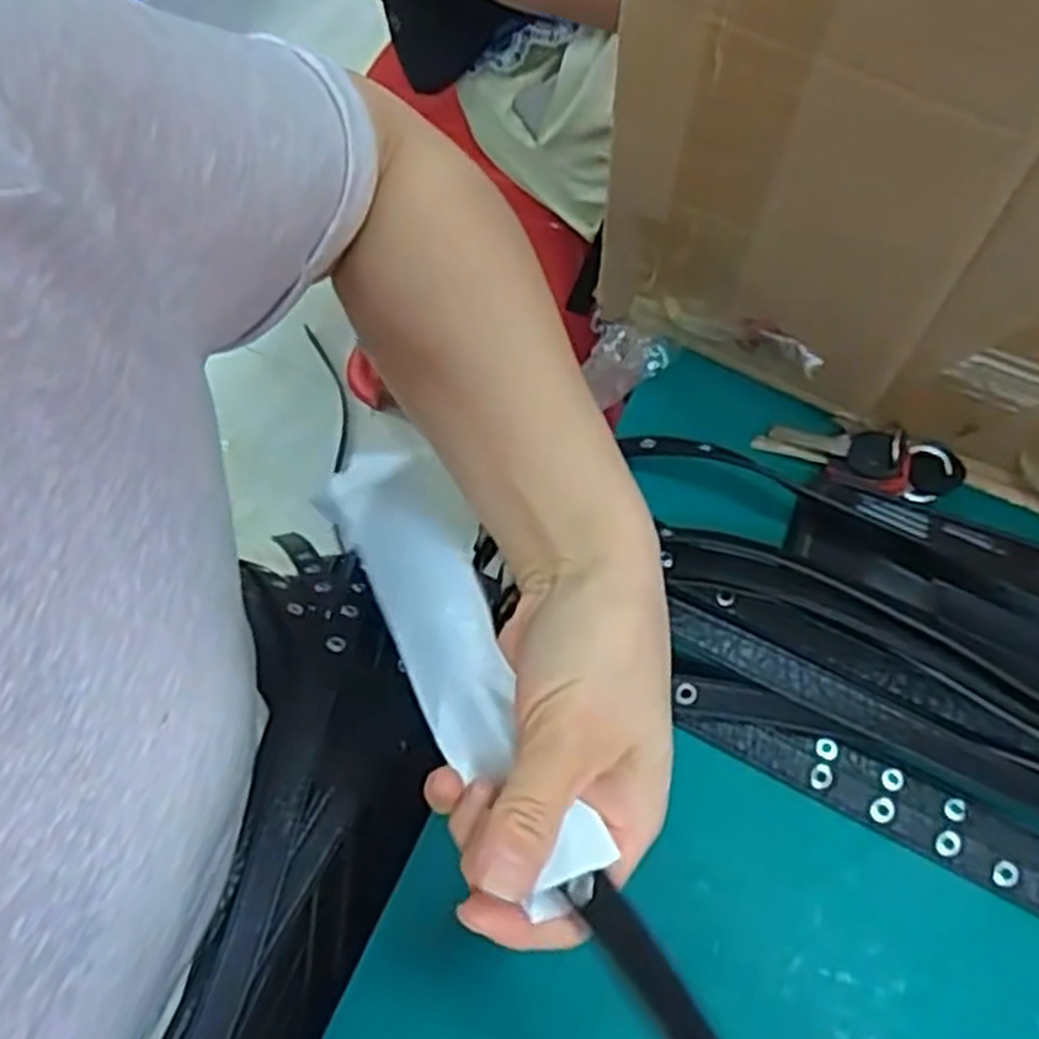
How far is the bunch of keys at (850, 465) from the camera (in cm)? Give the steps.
Opposite edges: (764, 434), (962, 484)
Real span: about 11.0 cm
Span in pixels = sqrt((962 - 764)^2 + (484 - 434)^2) = 204 px
Focal length: about 940 px
Depth = focal length * real span / span in pixels = 940 * 11.0 / 204 = 50.7 cm
